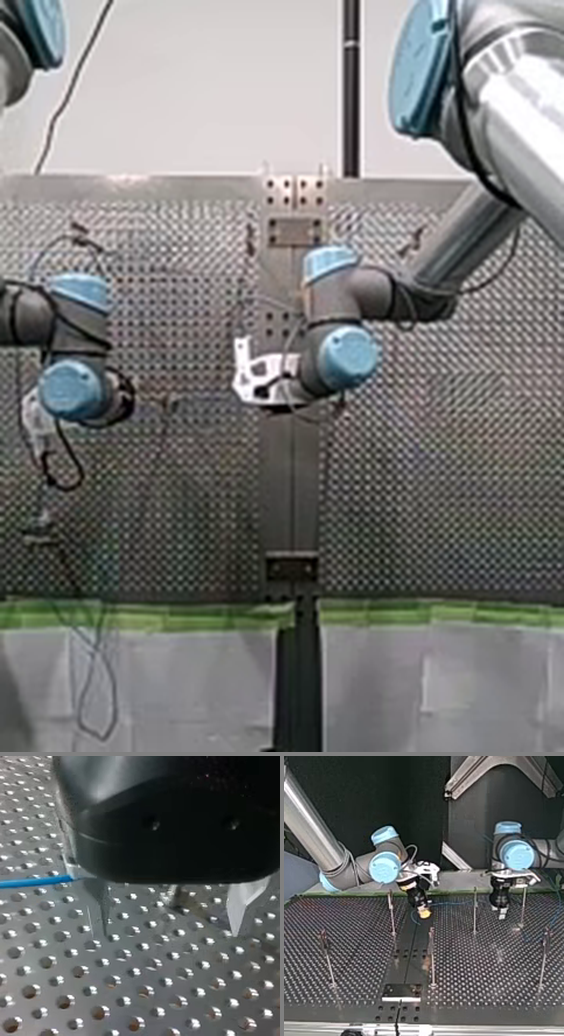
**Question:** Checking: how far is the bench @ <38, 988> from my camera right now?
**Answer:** about 7.8 inches

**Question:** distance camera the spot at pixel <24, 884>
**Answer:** about 9.6 inches

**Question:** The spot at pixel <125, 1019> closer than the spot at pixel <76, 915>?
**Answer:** yes

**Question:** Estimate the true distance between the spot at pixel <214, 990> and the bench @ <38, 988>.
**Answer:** about 4.0 inches

